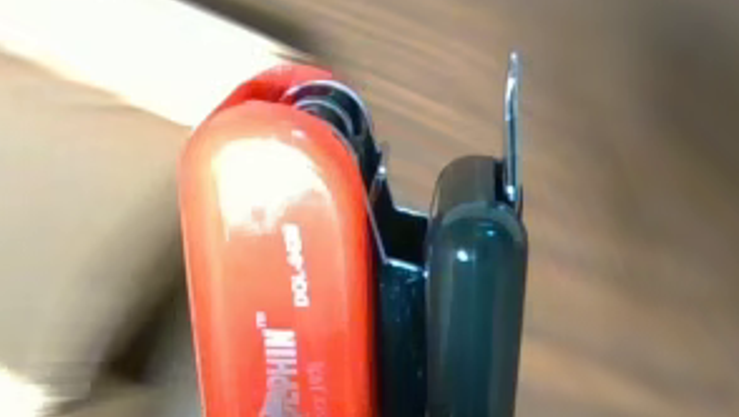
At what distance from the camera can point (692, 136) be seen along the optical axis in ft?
0.981

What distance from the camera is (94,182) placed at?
299 millimetres

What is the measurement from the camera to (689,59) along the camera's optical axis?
303 millimetres

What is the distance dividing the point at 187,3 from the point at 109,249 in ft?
0.315

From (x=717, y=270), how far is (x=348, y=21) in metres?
0.162

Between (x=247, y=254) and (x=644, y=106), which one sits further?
(x=644, y=106)

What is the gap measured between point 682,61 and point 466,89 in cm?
8.0

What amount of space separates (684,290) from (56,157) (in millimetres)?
233

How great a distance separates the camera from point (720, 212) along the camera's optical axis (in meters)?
0.295

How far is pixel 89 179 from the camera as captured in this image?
0.300 metres

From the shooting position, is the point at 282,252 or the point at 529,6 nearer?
the point at 282,252

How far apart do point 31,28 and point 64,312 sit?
10.5 centimetres

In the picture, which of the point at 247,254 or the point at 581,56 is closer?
the point at 247,254

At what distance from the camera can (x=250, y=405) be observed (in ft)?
0.226

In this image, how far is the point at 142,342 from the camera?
0.291m

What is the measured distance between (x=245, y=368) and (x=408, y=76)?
0.803ft

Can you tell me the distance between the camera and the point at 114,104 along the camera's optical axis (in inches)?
11.96

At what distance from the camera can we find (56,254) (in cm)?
29.6

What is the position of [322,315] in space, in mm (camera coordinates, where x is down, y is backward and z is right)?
(9, -66, -4)

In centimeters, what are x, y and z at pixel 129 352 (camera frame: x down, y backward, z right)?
(5.2, -29.0, -8.6)

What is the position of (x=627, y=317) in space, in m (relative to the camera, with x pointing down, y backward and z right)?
(0.039, -0.289, 0.092)
